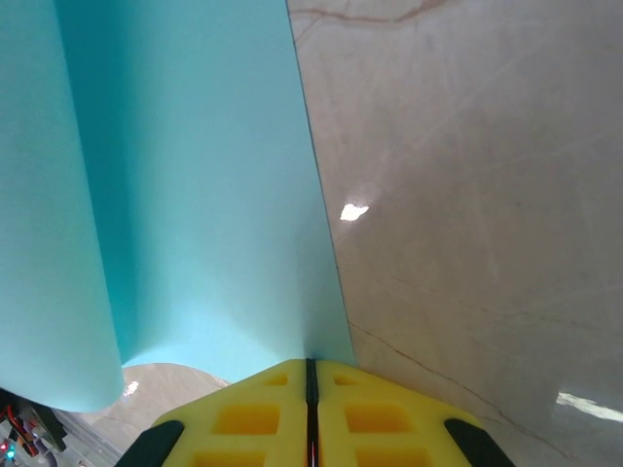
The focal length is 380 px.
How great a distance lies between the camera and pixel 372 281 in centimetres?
7.0

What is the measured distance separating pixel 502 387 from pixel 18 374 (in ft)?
0.40

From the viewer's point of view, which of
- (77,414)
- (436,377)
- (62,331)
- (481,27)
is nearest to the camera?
(481,27)

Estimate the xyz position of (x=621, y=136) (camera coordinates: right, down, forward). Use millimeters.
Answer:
(34, -11, 42)

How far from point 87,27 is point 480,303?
0.09m

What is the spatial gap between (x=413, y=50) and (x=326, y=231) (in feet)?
0.11

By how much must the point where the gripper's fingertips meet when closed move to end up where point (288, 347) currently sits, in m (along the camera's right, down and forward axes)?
(-0.006, -0.008, 0.000)

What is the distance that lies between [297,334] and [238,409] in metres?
0.02

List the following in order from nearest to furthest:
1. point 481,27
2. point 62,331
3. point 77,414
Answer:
1. point 481,27
2. point 62,331
3. point 77,414

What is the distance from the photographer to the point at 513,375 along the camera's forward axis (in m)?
0.06

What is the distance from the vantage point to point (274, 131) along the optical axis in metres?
0.07

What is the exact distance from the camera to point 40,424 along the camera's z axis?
336 mm

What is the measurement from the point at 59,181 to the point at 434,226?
74 millimetres

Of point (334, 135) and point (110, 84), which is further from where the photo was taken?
point (110, 84)

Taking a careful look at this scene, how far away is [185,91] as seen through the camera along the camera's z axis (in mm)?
71

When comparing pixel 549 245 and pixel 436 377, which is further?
pixel 436 377

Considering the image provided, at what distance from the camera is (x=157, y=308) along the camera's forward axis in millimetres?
118

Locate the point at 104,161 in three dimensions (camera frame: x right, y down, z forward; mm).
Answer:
(-50, -18, 94)

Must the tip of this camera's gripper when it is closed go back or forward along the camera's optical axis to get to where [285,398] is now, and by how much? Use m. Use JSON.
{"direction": "back", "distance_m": 0.022}

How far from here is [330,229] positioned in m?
0.07

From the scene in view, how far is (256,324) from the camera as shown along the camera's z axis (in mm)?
95

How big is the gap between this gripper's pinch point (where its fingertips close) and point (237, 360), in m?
0.03

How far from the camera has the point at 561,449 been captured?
2.56 inches

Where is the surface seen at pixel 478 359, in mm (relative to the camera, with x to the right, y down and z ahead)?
(30, 22, 66)

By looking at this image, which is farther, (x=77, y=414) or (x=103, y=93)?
(x=77, y=414)

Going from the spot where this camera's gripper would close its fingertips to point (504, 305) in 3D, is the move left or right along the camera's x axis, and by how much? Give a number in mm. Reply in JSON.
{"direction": "right", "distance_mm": 29}

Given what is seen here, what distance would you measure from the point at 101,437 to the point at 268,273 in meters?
0.27
